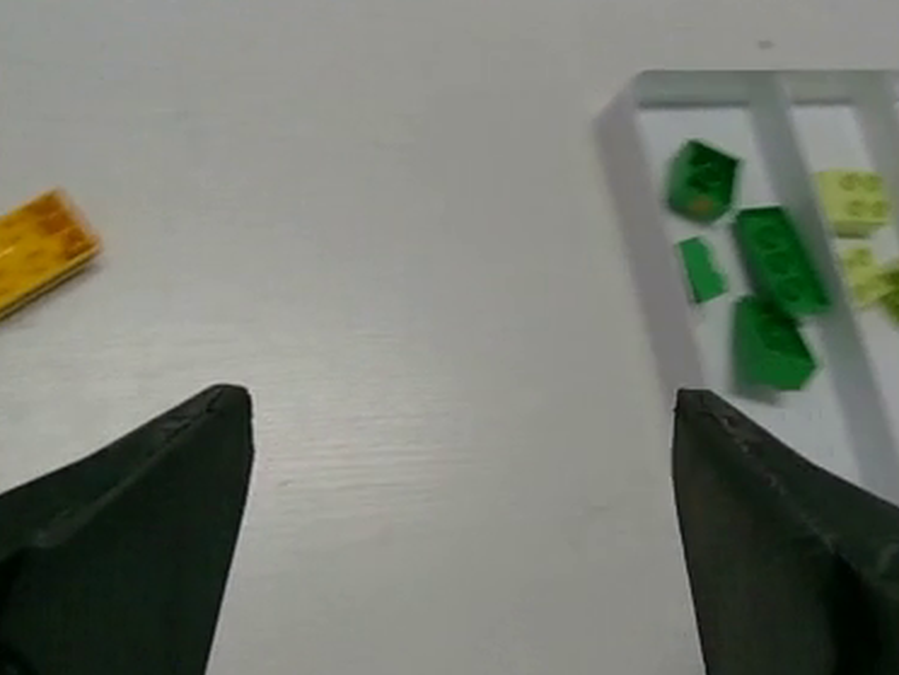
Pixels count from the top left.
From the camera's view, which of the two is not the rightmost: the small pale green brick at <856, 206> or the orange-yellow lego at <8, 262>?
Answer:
the orange-yellow lego
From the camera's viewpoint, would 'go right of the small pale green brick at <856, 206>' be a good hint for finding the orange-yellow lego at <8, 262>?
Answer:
no
